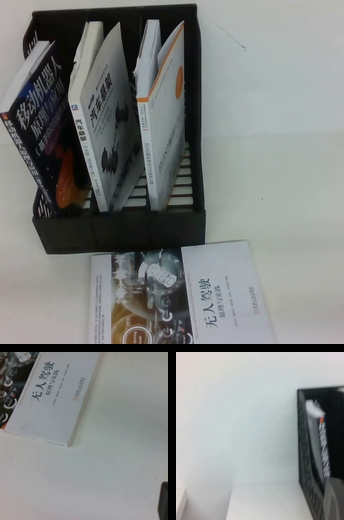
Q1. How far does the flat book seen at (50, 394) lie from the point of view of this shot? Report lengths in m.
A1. 0.346 m

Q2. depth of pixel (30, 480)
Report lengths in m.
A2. 0.307 m

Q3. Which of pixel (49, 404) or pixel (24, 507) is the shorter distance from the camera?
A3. Pixel (24, 507)

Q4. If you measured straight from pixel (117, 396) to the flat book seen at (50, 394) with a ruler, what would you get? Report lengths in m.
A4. 0.107 m

